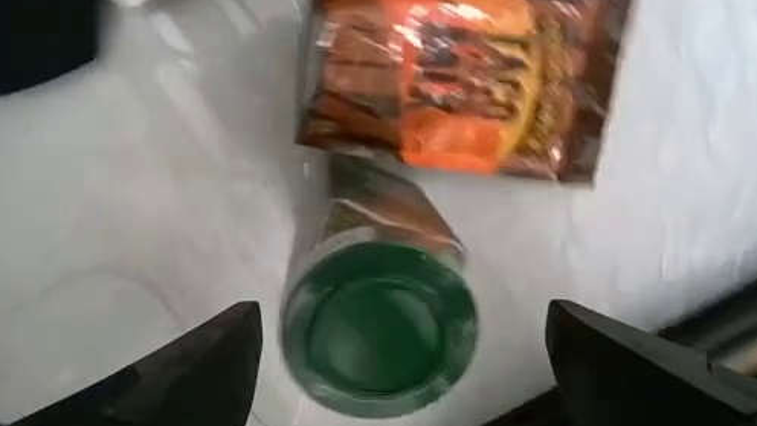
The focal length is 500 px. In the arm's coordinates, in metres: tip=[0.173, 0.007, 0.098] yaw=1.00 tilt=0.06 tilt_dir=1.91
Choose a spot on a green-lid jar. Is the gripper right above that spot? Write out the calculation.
Green-lid jar: pixel (380, 324)
Where the gripper would land: (408, 315)
Gap right in the image ≈ -0.006 m
Gap up in the image ≈ -0.002 m
Image right, in the arm's axes = (cos(yaw), sin(yaw)) = (cos(1.00), sin(1.00)) = (0.540, 0.841)
Image up, in the arm's axes = (-sin(yaw), cos(yaw)) = (-0.841, 0.540)
Move = gap right · image right + gap up · image up = -0.006 · (0.540, 0.841) + (-0.002) · (-0.841, 0.540) = (-0.002, -0.006) m
Target = tip + move = (0.173, 0.007) + (-0.002, -0.006) = (0.171, 0.001) m
Distance to move = √((-0.002)² + (-0.006)²) = 0.006 m
Lined up (within 0.02 m)? 0.006 < 0.02, so yes
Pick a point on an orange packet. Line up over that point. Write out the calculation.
Orange packet: pixel (466, 66)
Where the gripper would land: (408, 315)
Gap right in the image ≈ 0.031 m
Gap up in the image ≈ 0.055 m
Image right, in the arm's axes = (cos(yaw), sin(yaw)) = (cos(1.00), sin(1.00)) = (0.540, 0.841)
Image up, in the arm's axes = (-sin(yaw), cos(yaw)) = (-0.841, 0.540)
Move = gap right · image right + gap up · image up = 0.031 · (0.540, 0.841) + 0.055 · (-0.841, 0.540) = (-0.030, 0.056) m
Target = tip + move = (0.173, 0.007) + (-0.030, 0.056) = (0.143, 0.063) m
Distance to move = √((-0.030)² + 0.056²) = 0.064 m
Lined up to begin with (within 0.02 m)? 0.064 ≥ 0.02, so no
